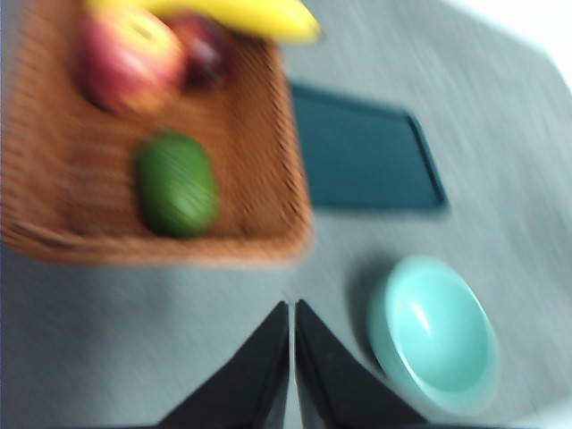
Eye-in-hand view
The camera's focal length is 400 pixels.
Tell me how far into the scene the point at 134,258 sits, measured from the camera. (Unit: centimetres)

24 centimetres

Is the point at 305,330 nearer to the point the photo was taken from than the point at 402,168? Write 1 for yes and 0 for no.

1

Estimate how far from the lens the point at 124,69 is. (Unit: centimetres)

28 centimetres

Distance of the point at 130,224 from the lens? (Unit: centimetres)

30 centimetres

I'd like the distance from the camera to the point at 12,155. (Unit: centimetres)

22 centimetres

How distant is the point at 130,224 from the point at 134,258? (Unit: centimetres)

6 centimetres

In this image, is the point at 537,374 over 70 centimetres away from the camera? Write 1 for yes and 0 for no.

0

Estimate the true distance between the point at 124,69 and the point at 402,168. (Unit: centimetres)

35 centimetres

